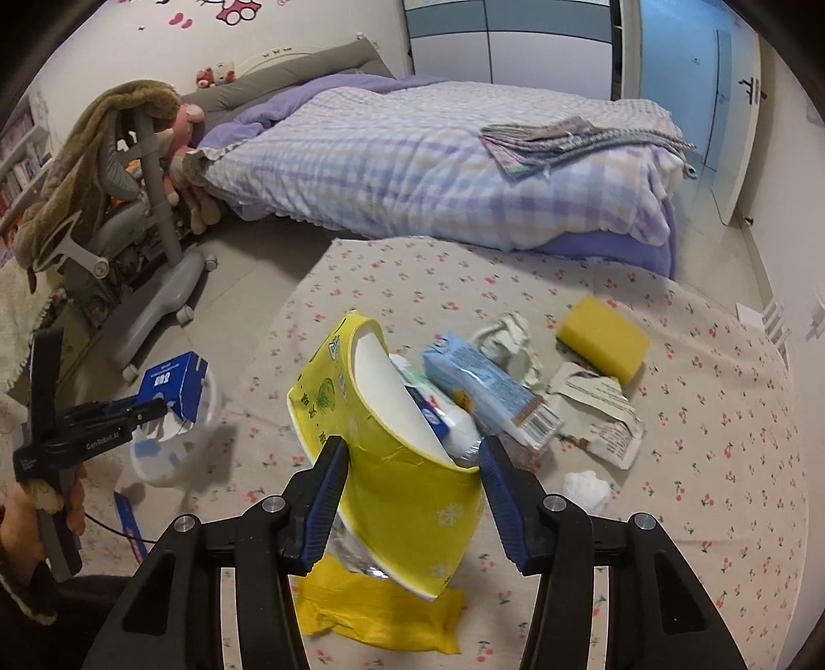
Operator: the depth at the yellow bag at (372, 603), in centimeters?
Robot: 17.3 centimeters.
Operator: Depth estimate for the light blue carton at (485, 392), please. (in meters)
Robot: 0.222 meters.
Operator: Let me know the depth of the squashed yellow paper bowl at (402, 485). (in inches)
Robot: 4.4 inches.
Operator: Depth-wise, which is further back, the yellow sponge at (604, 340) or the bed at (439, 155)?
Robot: The bed.
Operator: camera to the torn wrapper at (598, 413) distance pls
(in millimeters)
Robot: 232 millimeters.
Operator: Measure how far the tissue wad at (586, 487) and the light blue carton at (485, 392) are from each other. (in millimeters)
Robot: 107 millimeters.
